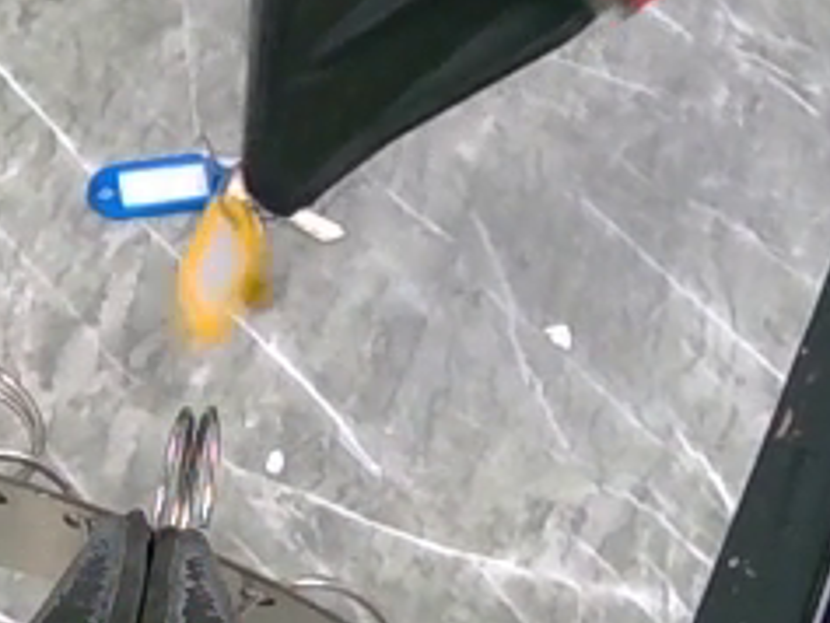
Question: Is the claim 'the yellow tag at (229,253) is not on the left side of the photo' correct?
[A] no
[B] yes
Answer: A

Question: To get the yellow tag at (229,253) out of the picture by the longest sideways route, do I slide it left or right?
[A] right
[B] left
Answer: A

